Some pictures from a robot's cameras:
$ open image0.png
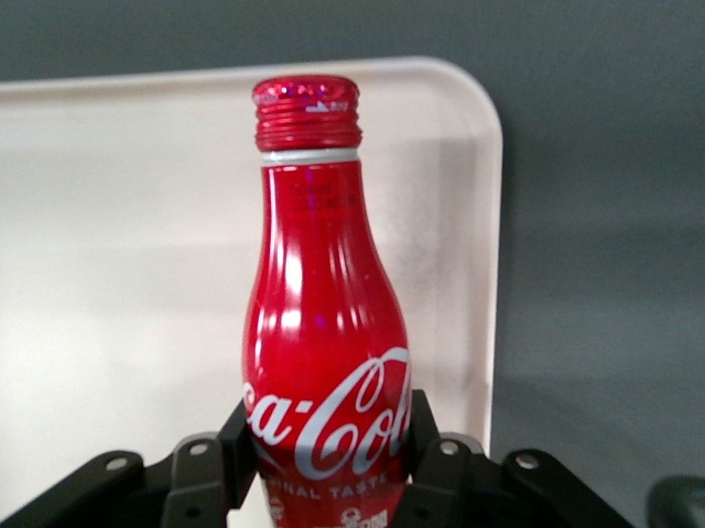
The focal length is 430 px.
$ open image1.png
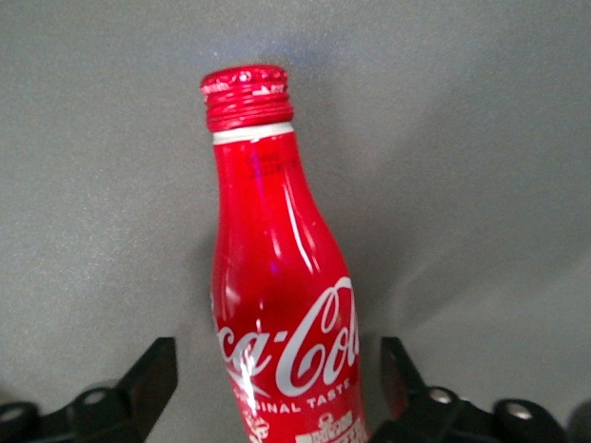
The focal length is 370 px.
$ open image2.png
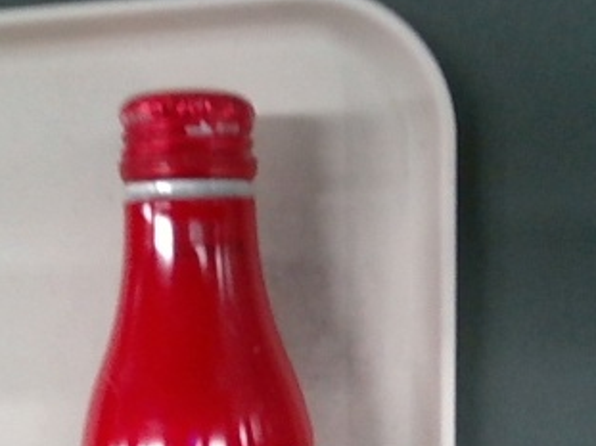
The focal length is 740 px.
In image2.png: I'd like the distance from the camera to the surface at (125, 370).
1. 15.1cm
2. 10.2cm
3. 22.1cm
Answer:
1. 15.1cm
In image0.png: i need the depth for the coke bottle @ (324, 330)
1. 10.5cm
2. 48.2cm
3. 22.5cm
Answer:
1. 10.5cm
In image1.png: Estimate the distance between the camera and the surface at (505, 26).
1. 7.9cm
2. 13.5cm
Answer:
2. 13.5cm
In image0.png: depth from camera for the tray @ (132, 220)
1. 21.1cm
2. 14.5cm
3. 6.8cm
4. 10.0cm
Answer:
1. 21.1cm
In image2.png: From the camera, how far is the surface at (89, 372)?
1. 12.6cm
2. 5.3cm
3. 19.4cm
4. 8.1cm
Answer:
3. 19.4cm
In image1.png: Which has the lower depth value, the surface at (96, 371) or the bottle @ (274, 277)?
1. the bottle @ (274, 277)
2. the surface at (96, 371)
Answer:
1. the bottle @ (274, 277)
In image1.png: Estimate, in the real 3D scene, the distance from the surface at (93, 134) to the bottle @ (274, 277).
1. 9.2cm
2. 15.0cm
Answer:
1. 9.2cm
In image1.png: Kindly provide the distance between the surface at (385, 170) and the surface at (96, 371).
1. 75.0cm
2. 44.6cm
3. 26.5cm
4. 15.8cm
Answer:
4. 15.8cm
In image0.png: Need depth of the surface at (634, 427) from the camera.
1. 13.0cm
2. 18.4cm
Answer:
2. 18.4cm
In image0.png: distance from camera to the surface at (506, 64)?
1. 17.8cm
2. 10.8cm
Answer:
1. 17.8cm
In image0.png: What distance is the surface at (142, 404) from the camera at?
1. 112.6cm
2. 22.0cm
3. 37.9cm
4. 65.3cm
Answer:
2. 22.0cm
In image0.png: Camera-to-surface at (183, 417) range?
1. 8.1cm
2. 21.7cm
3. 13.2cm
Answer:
2. 21.7cm
